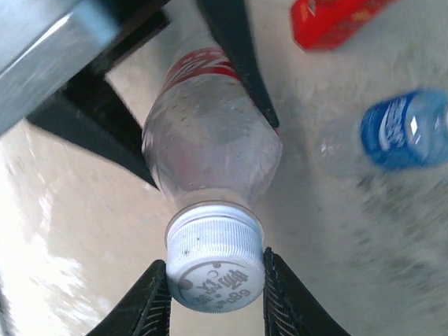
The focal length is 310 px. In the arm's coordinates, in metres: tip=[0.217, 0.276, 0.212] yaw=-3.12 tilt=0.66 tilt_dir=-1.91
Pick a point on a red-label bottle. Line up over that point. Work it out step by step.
Red-label bottle: pixel (212, 138)
Spot straight below the gripper: (216, 272)
Gap right in the picture ≈ 0.004 m
Gap up in the picture ≈ 0.048 m
Picture right, in the arm's axes = (cos(yaw), sin(yaw)) = (cos(-3.12), sin(-3.12)) = (-1.000, -0.022)
Picture up, in the arm's axes = (-sin(yaw), cos(yaw)) = (0.022, -1.000)
Move = gap right × picture right + gap up × picture up = 0.004 × (-1.000, -0.022) + 0.048 × (0.022, -1.000) = (-0.003, -0.048) m
Target = tip + move = (0.217, 0.276) + (-0.003, -0.048) = (0.214, 0.228) m
Distance to move = √((-0.003)² + (-0.048)²) = 0.048 m
Lined up to begin with (within 0.02 m)? 0.048 ≥ 0.02, so no
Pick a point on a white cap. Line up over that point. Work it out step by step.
White cap: pixel (214, 256)
Spot straight below the gripper: (216, 272)
Gap right in the picture ≈ -0.004 m
Gap up in the picture ≈ 0.007 m
Picture right, in the arm's axes = (cos(yaw), sin(yaw)) = (cos(-3.12), sin(-3.12)) = (-1.000, -0.022)
Picture up, in the arm's axes = (-sin(yaw), cos(yaw)) = (0.022, -1.000)
Move = gap right × picture right + gap up × picture up = -0.004 × (-1.000, -0.022) + 0.007 × (0.022, -1.000) = (0.004, -0.007) m
Target = tip + move = (0.217, 0.276) + (0.004, -0.007) = (0.221, 0.269) m
Distance to move = √(0.004² + (-0.007)²) = 0.008 m
Lined up to begin with (within 0.02 m)? 0.008 < 0.02, so yes
